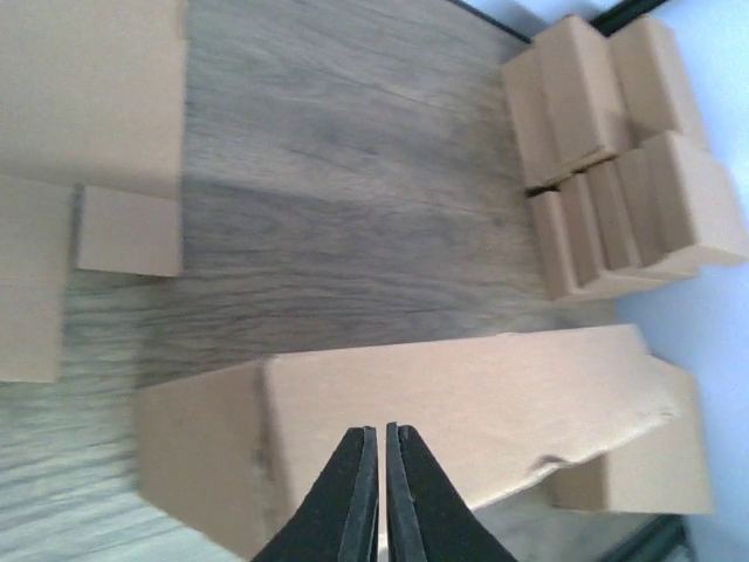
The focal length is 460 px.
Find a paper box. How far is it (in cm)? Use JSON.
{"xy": [521, 73], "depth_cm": 60.6}
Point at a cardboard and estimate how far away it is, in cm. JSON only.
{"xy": [581, 84], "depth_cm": 54.7}
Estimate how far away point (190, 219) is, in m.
0.32
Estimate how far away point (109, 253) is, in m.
0.27
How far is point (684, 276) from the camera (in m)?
0.62
